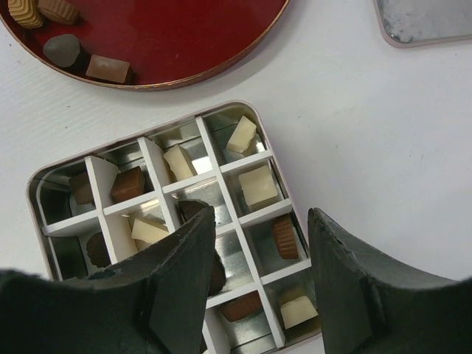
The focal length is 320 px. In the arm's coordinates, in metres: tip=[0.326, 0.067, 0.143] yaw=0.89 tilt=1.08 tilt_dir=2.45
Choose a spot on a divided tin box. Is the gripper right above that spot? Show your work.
Divided tin box: at (32, 193)
Going straight down, the gripper lands at: (257, 223)
Error right in the image ≈ -0.164 m
Error up in the image ≈ 0.020 m
Image right, in the arm's axes = (cos(yaw), sin(yaw)) = (cos(0.89), sin(0.89)) = (0.629, 0.777)
Image up, in the arm's axes = (-sin(yaw), cos(yaw)) = (-0.777, 0.629)
Move = error right × image right + error up × image up = -0.164 × (0.629, 0.777) + 0.020 × (-0.777, 0.629) = (-0.119, -0.115) m
Target = tip + move = (0.326, 0.067) + (-0.119, -0.115) = (0.207, -0.048) m
Distance to move = √((-0.119)² + (-0.115)²) = 0.165 m
Lined up (within 0.02 m)? 0.165 ≥ 0.02, so no
